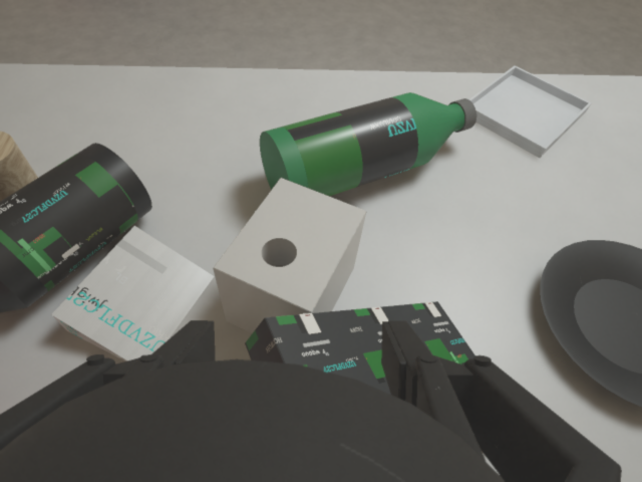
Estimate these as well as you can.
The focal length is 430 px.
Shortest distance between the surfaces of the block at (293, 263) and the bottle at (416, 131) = 15 millimetres
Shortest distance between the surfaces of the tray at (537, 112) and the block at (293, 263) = 242 millimetres
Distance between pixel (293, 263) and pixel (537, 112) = 379 millimetres
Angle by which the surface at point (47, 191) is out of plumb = 84 degrees
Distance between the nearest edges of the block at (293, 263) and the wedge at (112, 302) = 29 millimetres
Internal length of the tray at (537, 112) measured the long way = 109 millimetres
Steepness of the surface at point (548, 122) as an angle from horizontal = 0 degrees
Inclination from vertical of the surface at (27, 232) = 56 degrees
